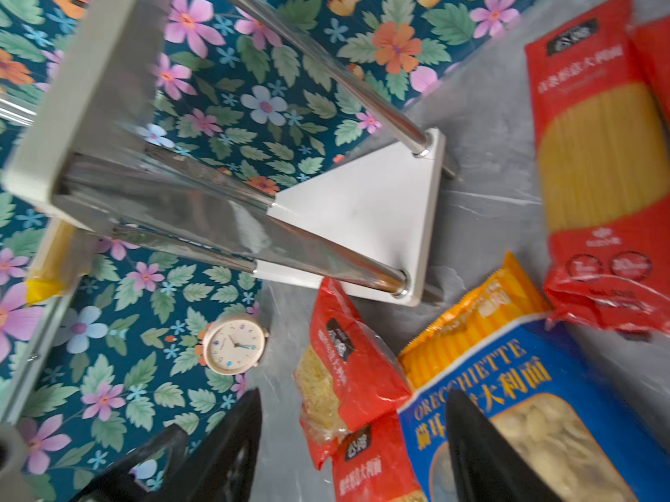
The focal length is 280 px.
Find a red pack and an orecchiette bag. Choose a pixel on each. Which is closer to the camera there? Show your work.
Red pack: at (623, 281), depth ≈ 19.6 cm
Orecchiette bag: at (487, 351), depth ≈ 23.2 cm
Depths: 19.6 < 23.2
Closer to the camera: red pack
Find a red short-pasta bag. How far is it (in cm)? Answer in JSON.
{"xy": [350, 377], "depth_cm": 31.7}
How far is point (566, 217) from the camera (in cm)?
23.7
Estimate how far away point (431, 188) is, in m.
0.31
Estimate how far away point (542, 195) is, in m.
0.28
